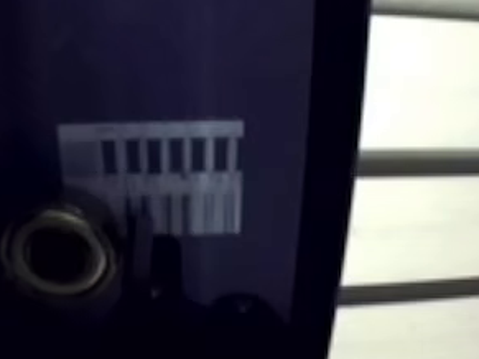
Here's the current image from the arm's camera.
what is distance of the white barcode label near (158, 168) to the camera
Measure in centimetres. 17.5
